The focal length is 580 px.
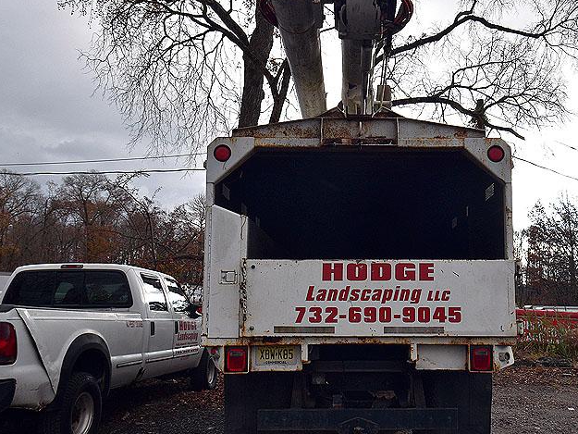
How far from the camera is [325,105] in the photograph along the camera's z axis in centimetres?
716

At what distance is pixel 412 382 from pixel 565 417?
379 centimetres

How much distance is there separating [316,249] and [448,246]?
176 cm

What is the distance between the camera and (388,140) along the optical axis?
4.40 m

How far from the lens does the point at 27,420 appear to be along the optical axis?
5.36 metres

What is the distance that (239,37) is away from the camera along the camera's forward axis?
50.6ft

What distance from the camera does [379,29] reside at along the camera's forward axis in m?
4.96

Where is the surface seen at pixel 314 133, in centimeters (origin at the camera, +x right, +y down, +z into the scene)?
(21, -65, 455)

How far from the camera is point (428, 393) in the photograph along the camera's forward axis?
14.6 feet

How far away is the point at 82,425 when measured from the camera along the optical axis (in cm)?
565

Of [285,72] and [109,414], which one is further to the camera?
[285,72]

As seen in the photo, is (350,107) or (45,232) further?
(45,232)

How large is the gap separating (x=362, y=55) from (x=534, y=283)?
31.3 m

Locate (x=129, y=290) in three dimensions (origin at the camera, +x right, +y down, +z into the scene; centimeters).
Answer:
(-188, 87, 708)

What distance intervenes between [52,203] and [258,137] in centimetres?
4503

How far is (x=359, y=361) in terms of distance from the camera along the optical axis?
14.8ft

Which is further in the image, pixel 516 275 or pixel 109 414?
pixel 109 414

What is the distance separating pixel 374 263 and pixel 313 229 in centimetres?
317

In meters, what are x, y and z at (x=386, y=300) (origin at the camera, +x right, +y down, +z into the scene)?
(0.71, 0.61, 4.15)

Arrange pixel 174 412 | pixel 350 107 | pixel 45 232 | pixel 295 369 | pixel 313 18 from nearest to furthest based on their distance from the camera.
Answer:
pixel 295 369 → pixel 313 18 → pixel 350 107 → pixel 174 412 → pixel 45 232

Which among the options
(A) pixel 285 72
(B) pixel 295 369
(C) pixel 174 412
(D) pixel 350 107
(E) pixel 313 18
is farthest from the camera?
(A) pixel 285 72

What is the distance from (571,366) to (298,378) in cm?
860

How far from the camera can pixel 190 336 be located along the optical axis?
8.50 m
